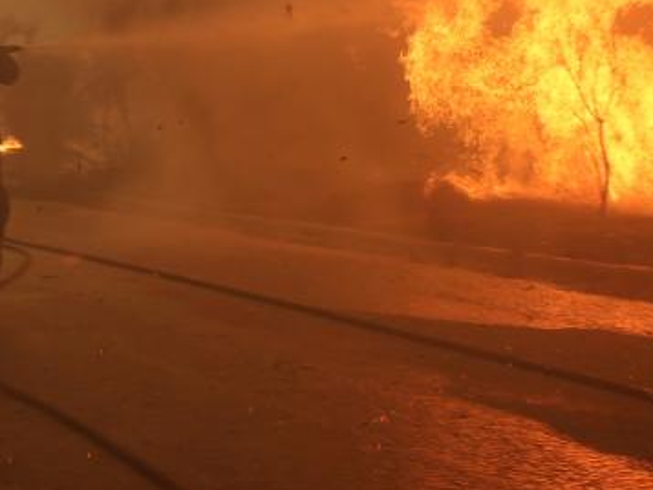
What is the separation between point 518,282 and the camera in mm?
11327

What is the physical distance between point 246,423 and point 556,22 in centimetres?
1043

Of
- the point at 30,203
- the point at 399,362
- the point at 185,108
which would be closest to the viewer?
the point at 399,362

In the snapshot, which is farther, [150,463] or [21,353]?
[21,353]

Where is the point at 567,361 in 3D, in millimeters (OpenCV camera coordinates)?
(1455, 697, 7872)

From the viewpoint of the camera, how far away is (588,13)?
15563mm

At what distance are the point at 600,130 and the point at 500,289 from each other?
237 inches

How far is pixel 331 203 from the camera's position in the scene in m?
18.2

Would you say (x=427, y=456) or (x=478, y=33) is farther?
(x=478, y=33)

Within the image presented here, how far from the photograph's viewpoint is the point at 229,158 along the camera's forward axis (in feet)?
82.3

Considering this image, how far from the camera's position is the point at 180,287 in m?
11.0

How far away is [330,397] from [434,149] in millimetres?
16450

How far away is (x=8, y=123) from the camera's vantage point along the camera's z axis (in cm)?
2933

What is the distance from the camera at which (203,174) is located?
23656 mm

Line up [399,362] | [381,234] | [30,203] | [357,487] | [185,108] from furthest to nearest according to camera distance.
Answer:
1. [185,108]
2. [30,203]
3. [381,234]
4. [399,362]
5. [357,487]

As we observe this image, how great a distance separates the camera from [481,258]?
12.9 metres

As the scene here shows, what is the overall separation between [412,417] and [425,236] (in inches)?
329

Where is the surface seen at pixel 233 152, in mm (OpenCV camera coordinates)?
(-1811, -1797, 25241)

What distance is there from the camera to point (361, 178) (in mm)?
22483

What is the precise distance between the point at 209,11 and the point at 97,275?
50.8ft

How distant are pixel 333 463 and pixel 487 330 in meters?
3.43

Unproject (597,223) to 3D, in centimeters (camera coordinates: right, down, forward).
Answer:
(308, -24, 1477)
